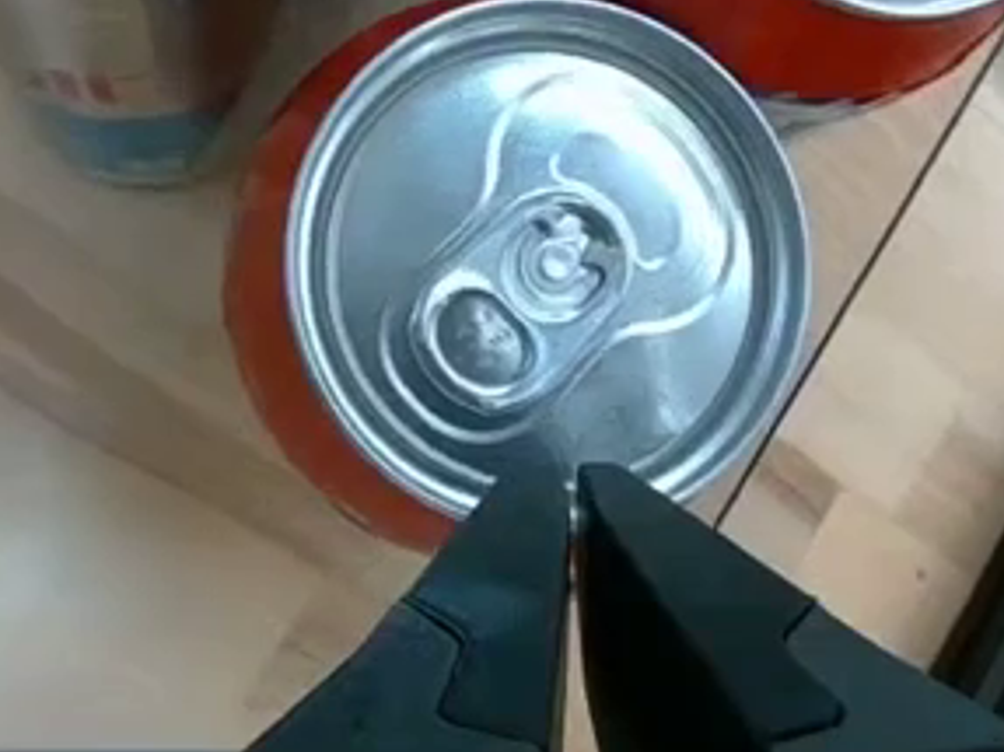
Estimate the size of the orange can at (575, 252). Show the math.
True span ≈ 6.3 cm
Edge pixels: (231, 314), (802, 212)
Span in pixels = sqrt((802 - 231)^2 + (314 - 212)^2) = 580 px
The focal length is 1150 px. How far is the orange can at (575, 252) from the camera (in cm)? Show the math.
Distance from the camera = focal length * true span / span in pixels = 1150 * 6.3 / 580 = 12.5 cm
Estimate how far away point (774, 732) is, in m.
0.060
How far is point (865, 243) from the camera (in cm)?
25.8
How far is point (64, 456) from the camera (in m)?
0.263
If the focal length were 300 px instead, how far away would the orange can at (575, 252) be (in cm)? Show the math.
Distance from the camera = focal length * true span / span in pixels = 300 * 6.3 / 580 = 3.3 cm
